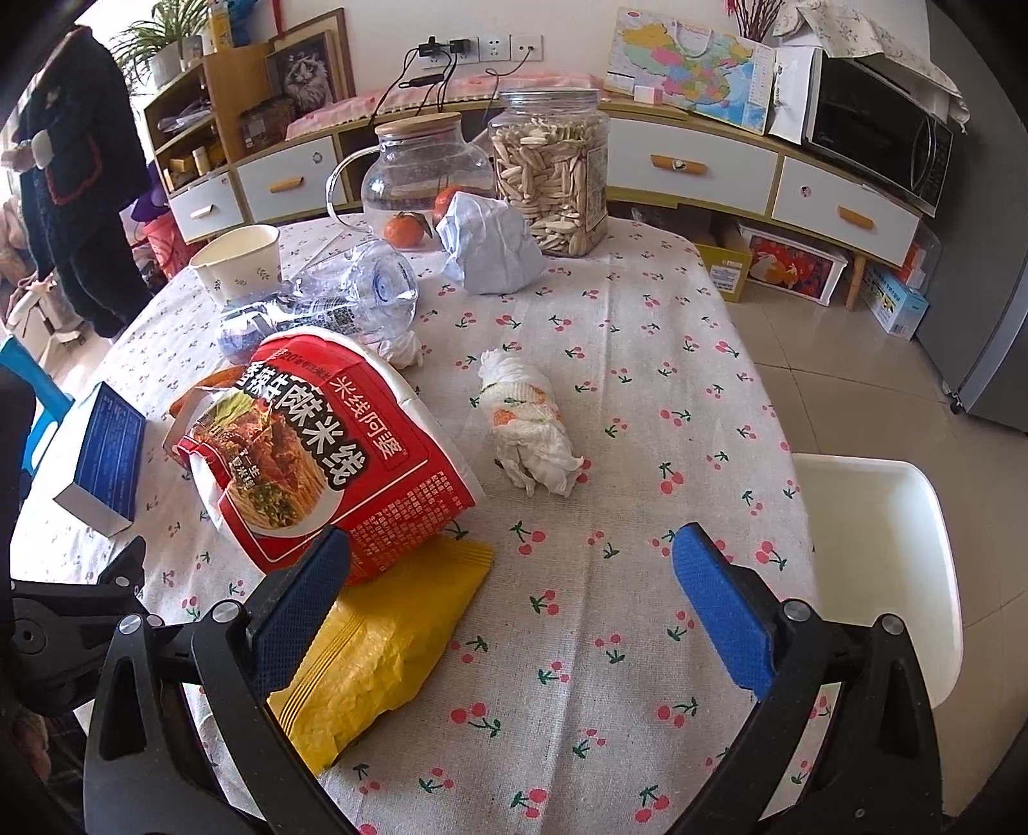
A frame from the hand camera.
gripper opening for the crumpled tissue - 3.3 cm
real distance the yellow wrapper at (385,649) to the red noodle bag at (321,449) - 7.6 cm
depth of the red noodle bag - 12.7 cm
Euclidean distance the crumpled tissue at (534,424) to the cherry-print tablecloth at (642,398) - 7.7 cm
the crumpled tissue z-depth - 17.6 cm
